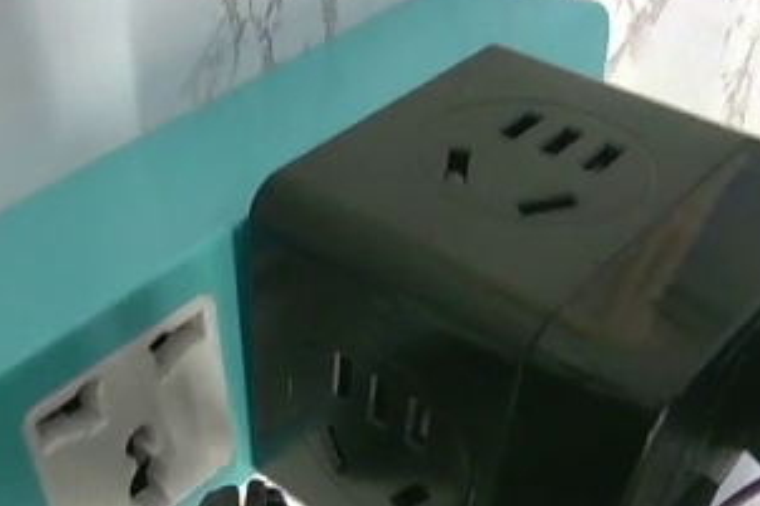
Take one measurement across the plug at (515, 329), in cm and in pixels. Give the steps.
True span ~ 6.6 cm
Endpoints: (250, 225), (718, 409)
Apparent span = sqrt((718 - 250)**2 + (409 - 225)**2) = 503 px
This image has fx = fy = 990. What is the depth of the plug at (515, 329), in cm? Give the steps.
Depth = focal length * true span / apparent span = 990 * 6.6 / 503 = 13.0 cm
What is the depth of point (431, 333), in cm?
12.4
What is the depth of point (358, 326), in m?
0.13
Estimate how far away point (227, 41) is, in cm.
16.4
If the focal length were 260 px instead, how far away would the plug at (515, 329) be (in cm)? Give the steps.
Depth = focal length * true span / apparent span = 260 * 6.6 / 503 = 3.4 cm
